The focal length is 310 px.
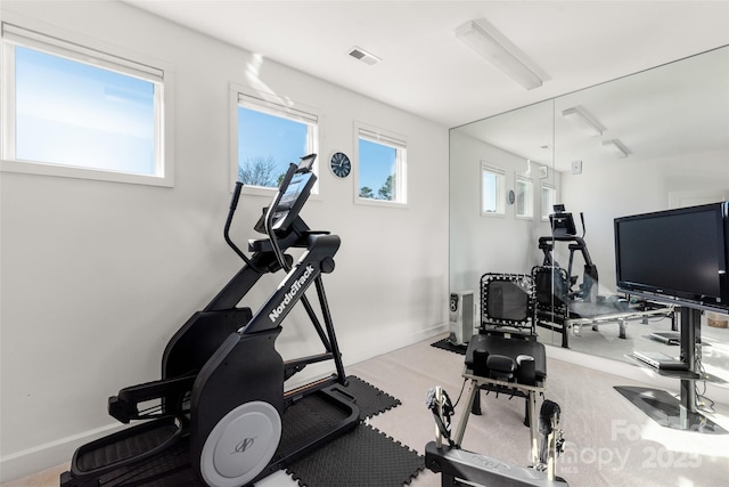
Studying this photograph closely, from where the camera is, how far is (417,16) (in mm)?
2287

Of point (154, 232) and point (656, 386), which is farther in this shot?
point (656, 386)

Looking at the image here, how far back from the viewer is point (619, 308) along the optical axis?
3.28 m

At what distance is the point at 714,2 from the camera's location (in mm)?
2119

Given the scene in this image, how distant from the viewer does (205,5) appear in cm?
215

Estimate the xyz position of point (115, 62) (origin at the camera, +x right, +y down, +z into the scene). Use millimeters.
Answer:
(-1707, -1242, 2121)

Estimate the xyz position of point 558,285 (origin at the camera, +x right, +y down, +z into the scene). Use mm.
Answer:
(2304, 500, 3668)

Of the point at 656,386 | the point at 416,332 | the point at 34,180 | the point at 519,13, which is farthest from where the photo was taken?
the point at 416,332

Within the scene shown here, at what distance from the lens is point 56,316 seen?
1.92 m

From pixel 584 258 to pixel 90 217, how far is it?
446 cm

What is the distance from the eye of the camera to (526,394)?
2.18 metres

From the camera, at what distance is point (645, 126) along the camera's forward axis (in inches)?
121

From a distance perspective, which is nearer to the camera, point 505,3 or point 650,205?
point 505,3

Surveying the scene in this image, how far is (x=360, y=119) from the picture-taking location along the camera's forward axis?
138 inches

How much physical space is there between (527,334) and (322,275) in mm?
1956

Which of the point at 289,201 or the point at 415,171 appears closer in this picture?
the point at 289,201

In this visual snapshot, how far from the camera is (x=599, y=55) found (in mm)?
2754

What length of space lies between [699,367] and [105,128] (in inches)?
183

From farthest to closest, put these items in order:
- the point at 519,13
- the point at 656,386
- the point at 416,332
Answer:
the point at 416,332 > the point at 656,386 > the point at 519,13

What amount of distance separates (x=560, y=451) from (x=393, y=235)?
8.99ft

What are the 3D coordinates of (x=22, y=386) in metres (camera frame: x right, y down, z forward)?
(-2.02, 0.84, 1.82)

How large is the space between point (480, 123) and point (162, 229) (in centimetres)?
408

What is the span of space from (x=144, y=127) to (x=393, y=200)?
2670 millimetres
